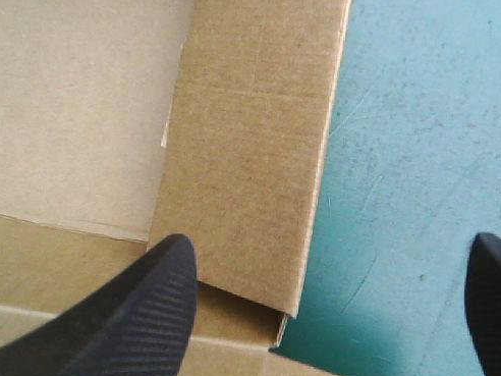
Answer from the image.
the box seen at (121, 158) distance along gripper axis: 7 inches
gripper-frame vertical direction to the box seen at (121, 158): Down
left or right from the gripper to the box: Left
